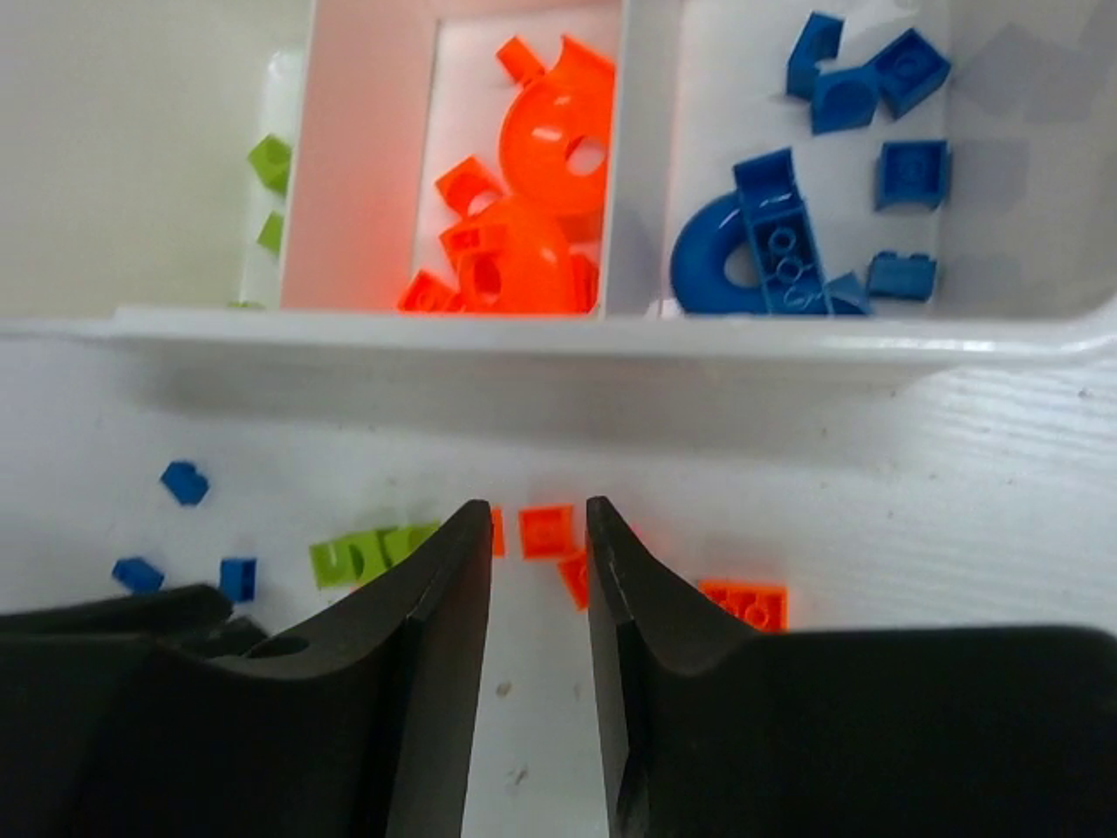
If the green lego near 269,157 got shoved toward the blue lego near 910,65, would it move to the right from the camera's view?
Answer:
yes
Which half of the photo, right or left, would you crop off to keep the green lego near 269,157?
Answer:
right
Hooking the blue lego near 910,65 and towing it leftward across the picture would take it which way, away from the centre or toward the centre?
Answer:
toward the centre
